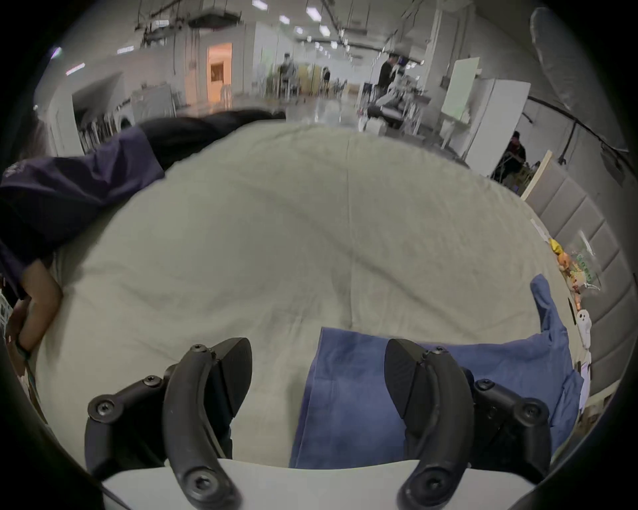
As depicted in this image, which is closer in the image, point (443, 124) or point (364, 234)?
point (364, 234)

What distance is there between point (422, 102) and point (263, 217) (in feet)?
13.095

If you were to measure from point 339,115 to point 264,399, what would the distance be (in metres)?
4.190

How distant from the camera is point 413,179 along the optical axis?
1.310ft

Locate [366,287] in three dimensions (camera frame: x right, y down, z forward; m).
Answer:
(0.051, 0.034, 0.197)

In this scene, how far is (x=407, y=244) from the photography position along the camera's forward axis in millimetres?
249

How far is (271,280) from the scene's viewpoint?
19.0 cm

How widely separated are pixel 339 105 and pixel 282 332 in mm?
5519

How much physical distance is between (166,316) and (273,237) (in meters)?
0.154

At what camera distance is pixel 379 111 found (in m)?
2.705

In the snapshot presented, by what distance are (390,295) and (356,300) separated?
0.040m

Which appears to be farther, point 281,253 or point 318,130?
point 318,130

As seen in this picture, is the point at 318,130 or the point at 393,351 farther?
the point at 318,130

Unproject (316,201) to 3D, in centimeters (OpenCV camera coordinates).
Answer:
(-0.4, -8.4, 28.5)

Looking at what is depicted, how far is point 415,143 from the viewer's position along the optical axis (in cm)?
250.4

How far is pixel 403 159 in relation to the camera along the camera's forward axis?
19.12 inches

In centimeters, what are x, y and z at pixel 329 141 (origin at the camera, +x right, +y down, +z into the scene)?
(3.0, -33.6, 49.2)

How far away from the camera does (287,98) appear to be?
12.121 feet

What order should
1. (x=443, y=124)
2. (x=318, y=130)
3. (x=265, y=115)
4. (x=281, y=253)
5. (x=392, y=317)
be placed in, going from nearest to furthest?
(x=392, y=317), (x=281, y=253), (x=318, y=130), (x=265, y=115), (x=443, y=124)

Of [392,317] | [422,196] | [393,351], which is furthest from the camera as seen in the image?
[422,196]

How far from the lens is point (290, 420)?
0.111 metres

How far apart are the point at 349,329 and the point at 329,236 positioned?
11.8 cm

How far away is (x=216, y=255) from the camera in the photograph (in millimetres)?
201
